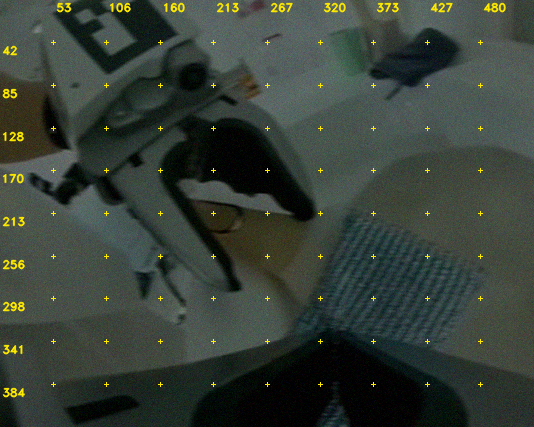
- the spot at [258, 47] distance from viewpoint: 121 cm
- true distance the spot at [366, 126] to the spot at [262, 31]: 124 cm
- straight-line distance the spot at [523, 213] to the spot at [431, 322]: 20 cm
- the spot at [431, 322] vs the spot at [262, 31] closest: The spot at [431, 322]
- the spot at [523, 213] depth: 14 cm
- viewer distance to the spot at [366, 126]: 35 cm
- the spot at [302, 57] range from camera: 125 cm
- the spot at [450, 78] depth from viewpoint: 23 cm
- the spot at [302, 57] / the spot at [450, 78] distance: 129 cm
